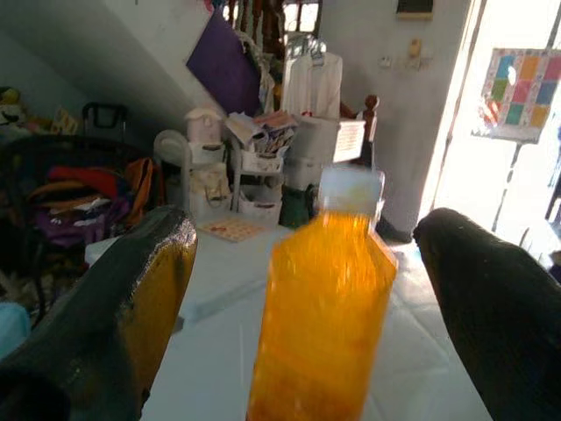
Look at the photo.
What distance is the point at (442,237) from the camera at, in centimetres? 8.9 centimetres.
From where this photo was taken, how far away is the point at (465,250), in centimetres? 8.0 centimetres.
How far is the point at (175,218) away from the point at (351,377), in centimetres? 8.7 centimetres.
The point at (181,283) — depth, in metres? 0.087 metres.
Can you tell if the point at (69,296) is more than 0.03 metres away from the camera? Yes.
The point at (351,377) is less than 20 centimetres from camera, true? Yes.
